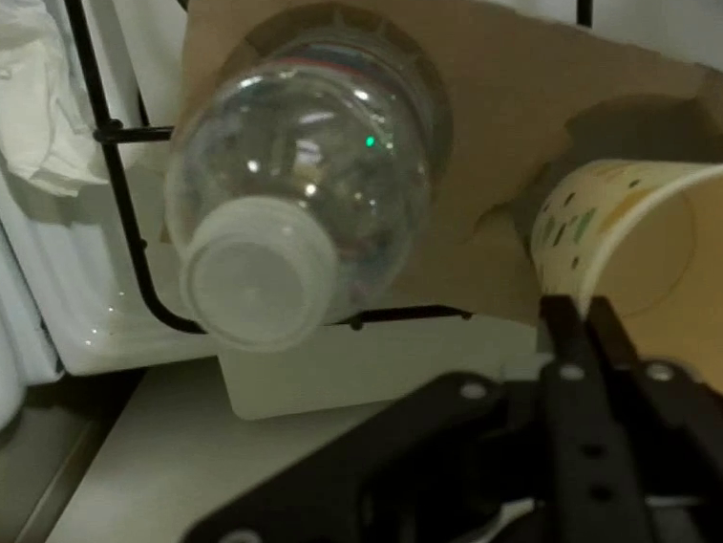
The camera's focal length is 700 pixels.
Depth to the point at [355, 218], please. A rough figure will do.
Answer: The point at [355, 218] lies at roughly 156 mm from the camera.
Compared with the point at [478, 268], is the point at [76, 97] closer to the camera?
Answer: No.
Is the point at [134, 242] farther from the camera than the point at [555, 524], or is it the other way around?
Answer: Of the point at [134, 242] and the point at [555, 524], the one with the larger depth is the point at [134, 242].
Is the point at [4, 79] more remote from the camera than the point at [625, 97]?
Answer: Yes.
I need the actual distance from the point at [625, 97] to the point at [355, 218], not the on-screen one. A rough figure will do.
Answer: The actual distance between the point at [625, 97] and the point at [355, 218] is close to 123 mm.
